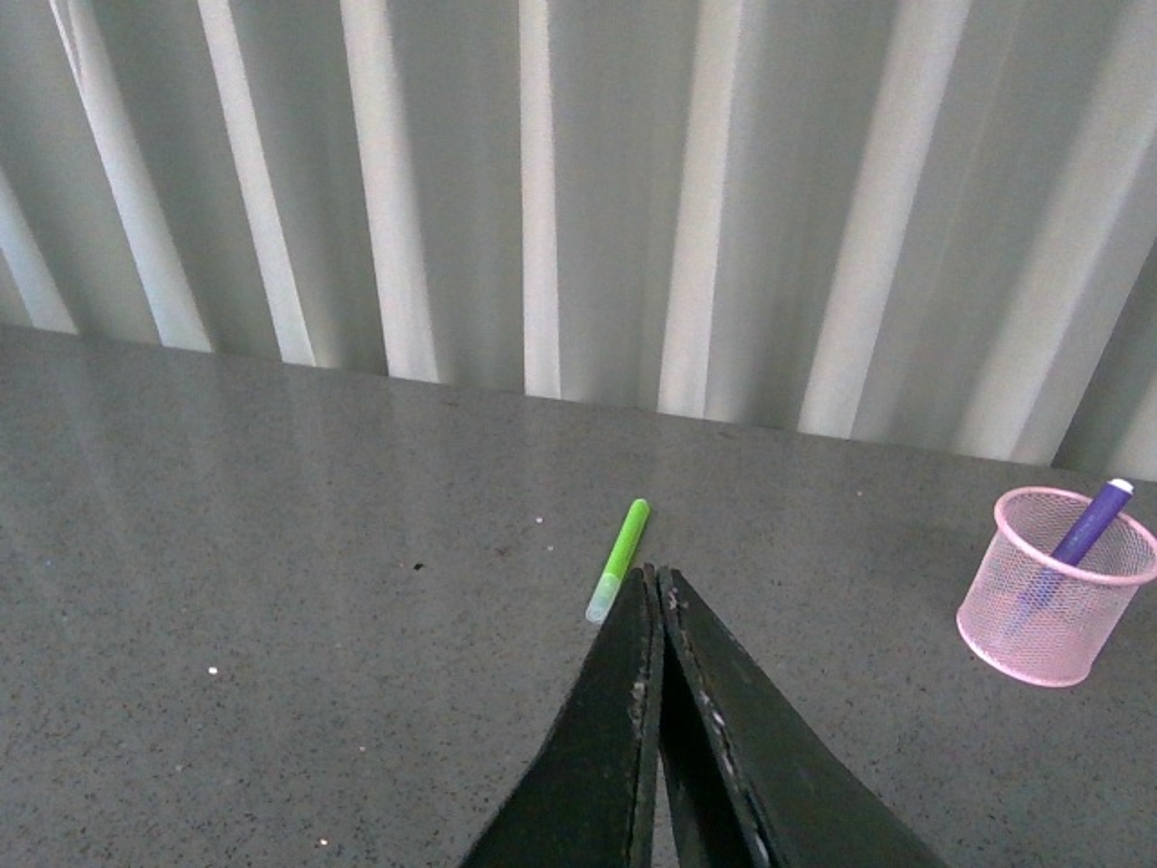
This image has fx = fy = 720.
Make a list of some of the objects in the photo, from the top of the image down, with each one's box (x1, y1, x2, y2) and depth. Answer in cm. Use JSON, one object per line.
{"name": "purple marker", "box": [1020, 479, 1133, 617], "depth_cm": 43.9}
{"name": "pink mesh cup", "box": [956, 486, 1157, 687], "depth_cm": 43.0}
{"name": "green marker", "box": [586, 499, 651, 624], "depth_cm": 52.6}

